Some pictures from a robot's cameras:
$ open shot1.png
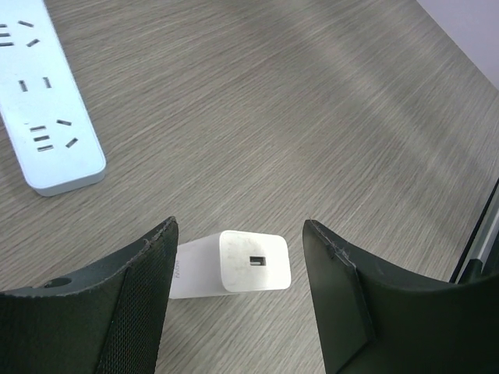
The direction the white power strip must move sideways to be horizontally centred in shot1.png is right.
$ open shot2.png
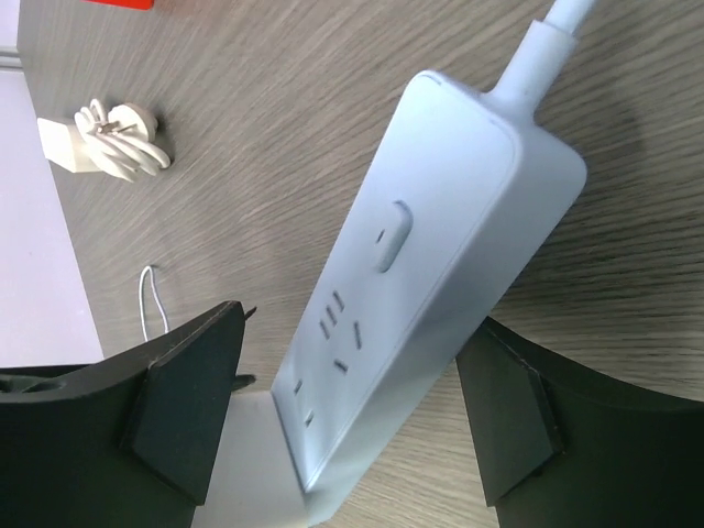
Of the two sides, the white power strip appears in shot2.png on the right.
